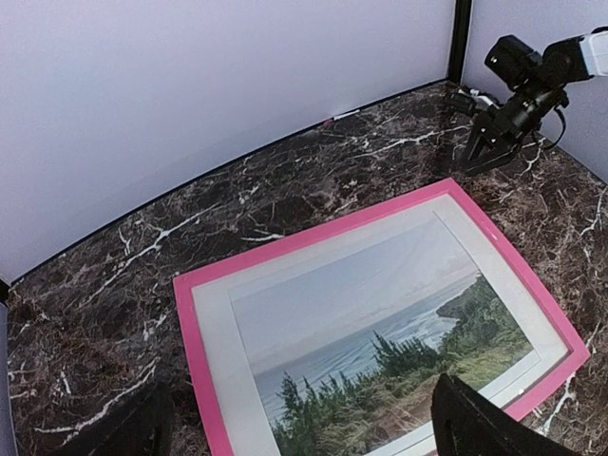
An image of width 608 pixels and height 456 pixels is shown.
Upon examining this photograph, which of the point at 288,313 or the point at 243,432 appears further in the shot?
the point at 288,313

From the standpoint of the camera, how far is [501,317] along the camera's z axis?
328mm

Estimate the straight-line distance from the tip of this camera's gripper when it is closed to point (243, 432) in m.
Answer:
0.258

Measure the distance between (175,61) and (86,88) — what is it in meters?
0.142

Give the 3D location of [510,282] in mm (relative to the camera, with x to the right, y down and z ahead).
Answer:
(276, 68, 353)

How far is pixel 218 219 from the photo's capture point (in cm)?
49.0

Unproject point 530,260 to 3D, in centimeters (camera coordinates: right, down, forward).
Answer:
(33.0, 4.4, 37.5)

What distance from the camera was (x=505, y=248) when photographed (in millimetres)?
380

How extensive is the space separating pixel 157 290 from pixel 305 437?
275 mm

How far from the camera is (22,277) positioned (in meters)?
0.473

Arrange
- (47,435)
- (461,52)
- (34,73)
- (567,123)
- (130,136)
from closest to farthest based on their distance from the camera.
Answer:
(47,435), (34,73), (130,136), (567,123), (461,52)

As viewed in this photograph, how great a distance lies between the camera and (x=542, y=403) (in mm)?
257

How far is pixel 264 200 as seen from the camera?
504 mm

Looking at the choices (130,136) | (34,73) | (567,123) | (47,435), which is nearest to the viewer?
(47,435)

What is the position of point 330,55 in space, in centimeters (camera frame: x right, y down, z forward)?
(6.5, -33.1, 56.0)

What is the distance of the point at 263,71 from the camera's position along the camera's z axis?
1.699 feet

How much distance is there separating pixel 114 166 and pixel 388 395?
1.705 ft

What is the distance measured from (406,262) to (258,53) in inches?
15.91

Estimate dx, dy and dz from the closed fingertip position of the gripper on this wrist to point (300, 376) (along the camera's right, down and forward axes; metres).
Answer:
(0.003, 0.103, 0.232)

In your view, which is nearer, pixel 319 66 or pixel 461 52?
pixel 319 66

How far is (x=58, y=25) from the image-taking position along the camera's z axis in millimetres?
299

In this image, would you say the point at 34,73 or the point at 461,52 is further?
the point at 461,52

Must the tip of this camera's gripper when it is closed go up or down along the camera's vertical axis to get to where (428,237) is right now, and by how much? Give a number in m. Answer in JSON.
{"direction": "up", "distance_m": 0.044}

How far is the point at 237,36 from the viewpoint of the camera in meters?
0.453

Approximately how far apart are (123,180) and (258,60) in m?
0.310

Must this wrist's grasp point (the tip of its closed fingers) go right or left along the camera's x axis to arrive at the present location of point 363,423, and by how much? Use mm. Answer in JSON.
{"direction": "right", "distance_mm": 65}

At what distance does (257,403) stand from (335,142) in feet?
1.471
